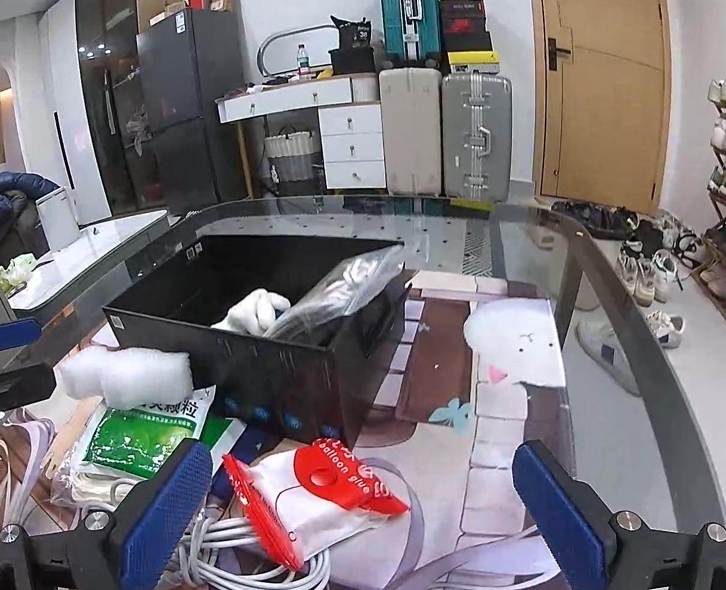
Quick one: depth of the spot at pixel <330, 171>? No need to be exact. Tell me briefly.
=> That's 79 in.
Find a red-and-white balloon glue pack and give the pixel.
=> <322, 495>
Estimate how far from the lens the green sachet is. No need to be exact. Tell me briefly.
=> It's roughly 6 in from the lens.
When you look at this picture and think about how far things are from the camera, which would you say is nearer, the spot at pixel <243, 397> or the spot at pixel <188, 212>? Tell me briefly.
=> the spot at pixel <243, 397>
Point to the black open box, then give the depth in inches.
=> <286, 364>, 6 in
